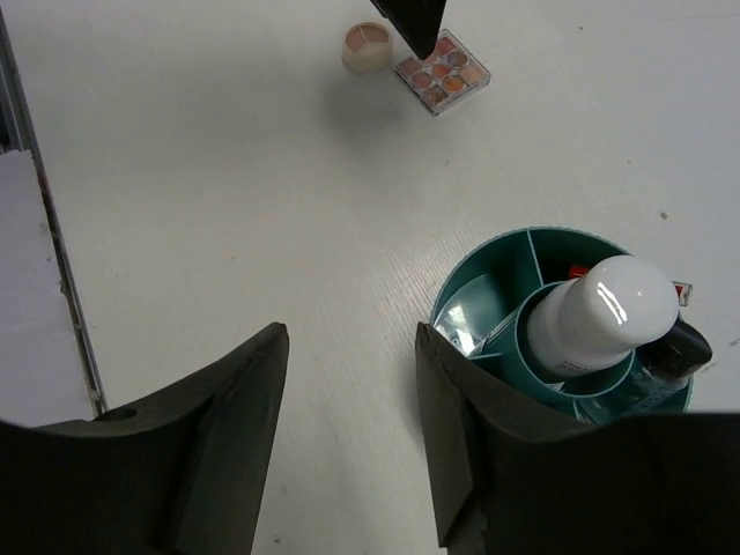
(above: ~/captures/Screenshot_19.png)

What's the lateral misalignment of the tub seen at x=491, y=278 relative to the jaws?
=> right 3.8in
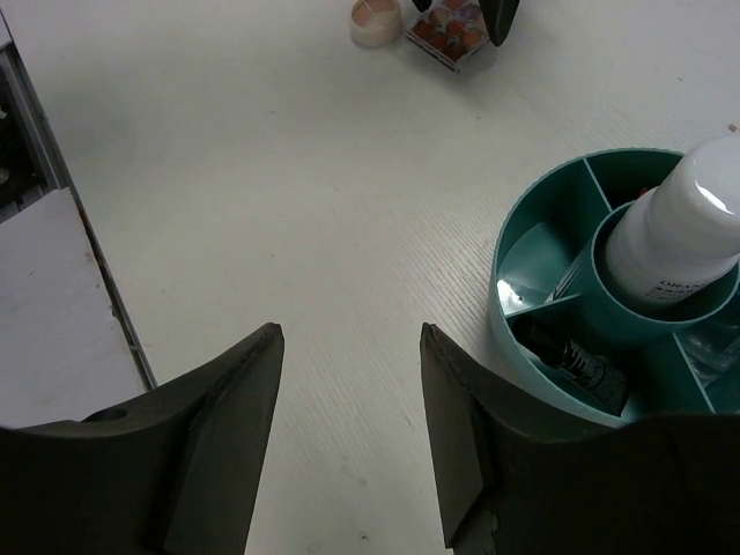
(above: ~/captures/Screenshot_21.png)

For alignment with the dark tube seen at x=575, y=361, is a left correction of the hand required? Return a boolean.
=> false
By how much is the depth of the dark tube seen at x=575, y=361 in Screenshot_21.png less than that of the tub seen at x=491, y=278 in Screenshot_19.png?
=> 4.0in
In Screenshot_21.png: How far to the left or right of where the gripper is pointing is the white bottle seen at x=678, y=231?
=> right 4.5in
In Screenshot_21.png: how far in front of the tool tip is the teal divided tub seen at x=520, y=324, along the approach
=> approx. 2.1in
